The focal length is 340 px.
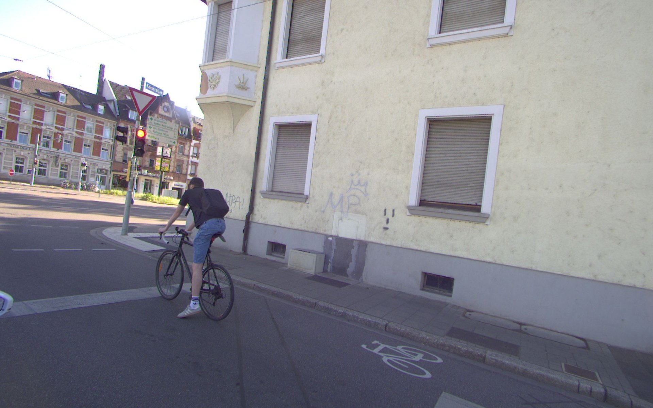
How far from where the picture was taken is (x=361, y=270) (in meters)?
7.22

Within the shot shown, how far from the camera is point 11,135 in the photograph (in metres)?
43.9

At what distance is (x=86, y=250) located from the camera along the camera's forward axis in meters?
7.54

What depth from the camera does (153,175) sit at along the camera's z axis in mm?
58520

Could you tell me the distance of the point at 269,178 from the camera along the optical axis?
888cm

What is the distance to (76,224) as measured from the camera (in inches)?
444

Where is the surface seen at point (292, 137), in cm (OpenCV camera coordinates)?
(-90, -187, 866)

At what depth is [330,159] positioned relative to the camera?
7.87 metres

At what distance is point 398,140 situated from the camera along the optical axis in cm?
702

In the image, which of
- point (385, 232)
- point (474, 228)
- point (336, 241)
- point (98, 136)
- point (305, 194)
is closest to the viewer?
point (474, 228)

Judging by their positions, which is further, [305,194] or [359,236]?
[305,194]

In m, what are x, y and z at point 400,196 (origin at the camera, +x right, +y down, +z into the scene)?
(1.50, -0.33, 6.96)

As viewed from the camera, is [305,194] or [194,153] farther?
[194,153]

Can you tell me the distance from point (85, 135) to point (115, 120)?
16.2 feet

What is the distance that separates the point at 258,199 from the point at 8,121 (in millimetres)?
53337

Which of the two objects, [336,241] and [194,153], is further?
[194,153]

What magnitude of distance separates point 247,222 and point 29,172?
176 ft

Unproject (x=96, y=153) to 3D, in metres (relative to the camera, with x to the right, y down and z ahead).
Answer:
(-36.23, -8.93, 52.45)

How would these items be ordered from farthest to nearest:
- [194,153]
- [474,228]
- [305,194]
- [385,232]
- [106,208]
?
[194,153], [106,208], [305,194], [385,232], [474,228]

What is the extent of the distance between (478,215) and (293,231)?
4211 millimetres

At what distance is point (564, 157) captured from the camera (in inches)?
219

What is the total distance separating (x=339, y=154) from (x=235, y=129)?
3550 mm

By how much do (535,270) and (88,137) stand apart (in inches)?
2437
